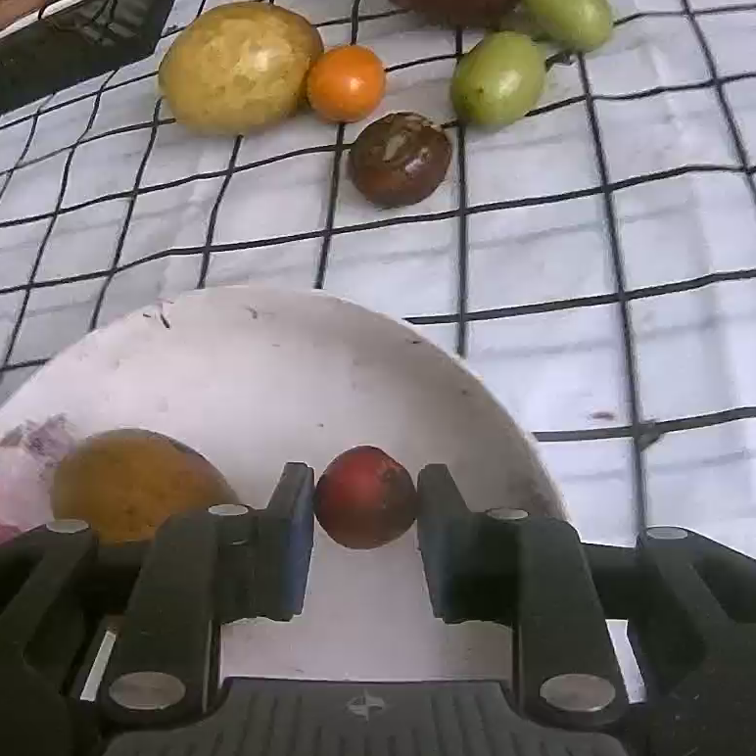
Prompt: If a level laser beam moves upward across the image from its bottom, which of the brown oval fruit @ (140, 486) or the yellow fruit @ (240, 70) does it cross first?
Response: the brown oval fruit

Prompt: Is the brown oval fruit @ (140, 486)'s pixel column index in the image higher than the small red fruit @ (365, 496)'s?
Response: no

Prompt: Which half of the photo should I crop off to remove the yellow fruit @ (240, 70), left or right?
Response: left

Prompt: From the camera's view, which of the two is not the leftmost: the dark brown fruit @ (400, 160) or the brown oval fruit @ (140, 486)?
Response: the dark brown fruit

Prompt: Which border of the image, left or right, is nearer to the yellow fruit @ (240, 70)?
Response: left

